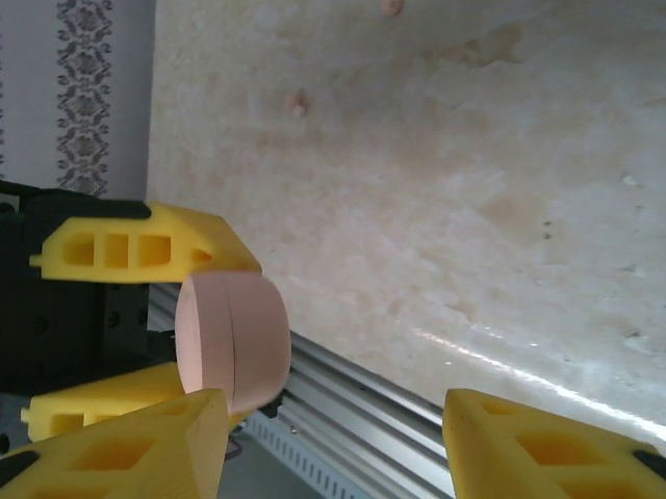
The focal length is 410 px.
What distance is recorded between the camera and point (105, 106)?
63.2 centimetres

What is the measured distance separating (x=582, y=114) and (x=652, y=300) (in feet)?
0.396

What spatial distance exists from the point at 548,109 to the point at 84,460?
0.985 ft

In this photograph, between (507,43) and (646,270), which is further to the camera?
(507,43)

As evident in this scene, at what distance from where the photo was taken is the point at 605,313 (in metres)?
0.254

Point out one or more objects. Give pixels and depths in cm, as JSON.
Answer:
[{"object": "table", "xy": [468, 208], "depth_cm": 30.7}]

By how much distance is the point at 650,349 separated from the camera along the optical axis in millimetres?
240

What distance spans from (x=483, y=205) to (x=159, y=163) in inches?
19.50

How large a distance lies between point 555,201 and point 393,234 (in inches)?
5.01

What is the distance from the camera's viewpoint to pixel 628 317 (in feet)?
0.808

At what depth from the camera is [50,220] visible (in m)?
0.125

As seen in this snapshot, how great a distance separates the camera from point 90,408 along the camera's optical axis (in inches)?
4.82

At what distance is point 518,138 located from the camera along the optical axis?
0.280m

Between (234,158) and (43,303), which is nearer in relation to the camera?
(43,303)

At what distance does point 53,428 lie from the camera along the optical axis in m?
0.121

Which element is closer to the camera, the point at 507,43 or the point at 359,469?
the point at 507,43

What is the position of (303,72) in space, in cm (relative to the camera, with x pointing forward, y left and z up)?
(40.7, 3.0, 18.2)

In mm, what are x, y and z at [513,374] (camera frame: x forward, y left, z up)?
(294, -130, -87)
